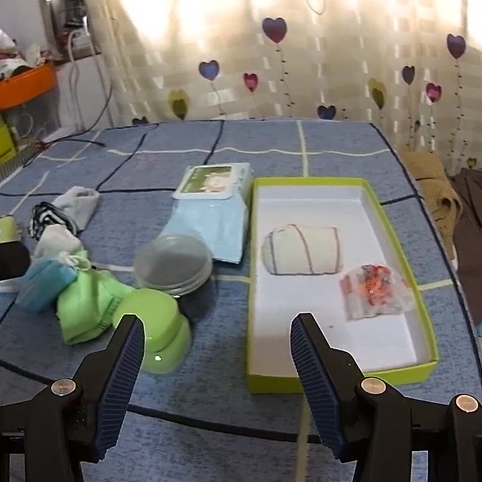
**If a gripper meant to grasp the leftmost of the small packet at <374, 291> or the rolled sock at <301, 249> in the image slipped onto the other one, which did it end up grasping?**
the small packet

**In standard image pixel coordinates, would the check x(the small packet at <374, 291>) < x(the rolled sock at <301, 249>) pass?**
no

